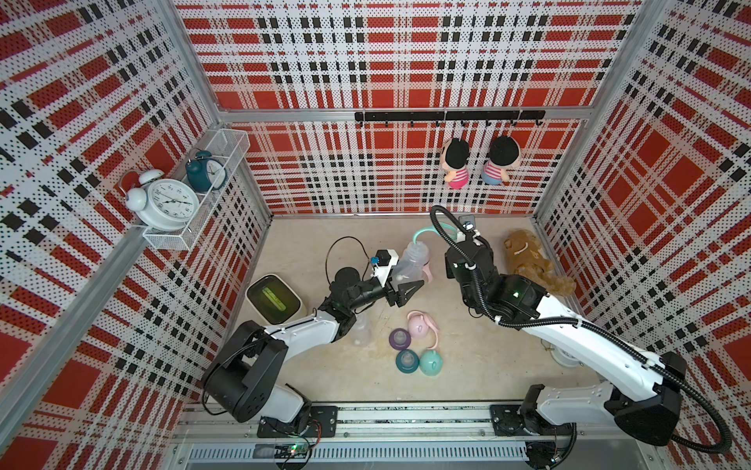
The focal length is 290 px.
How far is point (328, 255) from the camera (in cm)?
62.2
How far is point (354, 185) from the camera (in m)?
1.184
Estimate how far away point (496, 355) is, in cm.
86.4
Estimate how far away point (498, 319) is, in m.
0.464
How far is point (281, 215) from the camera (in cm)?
128.3
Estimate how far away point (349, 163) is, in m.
1.092
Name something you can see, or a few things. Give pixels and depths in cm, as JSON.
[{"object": "white green sterilizer box", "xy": [275, 302], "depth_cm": 91.8}, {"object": "doll with pink pants", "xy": [455, 152], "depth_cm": 95.2}, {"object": "doll with blue pants", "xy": [504, 150], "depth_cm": 93.9}, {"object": "pink pig cap", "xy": [417, 326], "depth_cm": 87.4}, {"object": "mint green bottle cap", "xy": [430, 362], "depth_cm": 81.0}, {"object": "pink handle ring", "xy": [432, 322], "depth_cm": 92.0}]
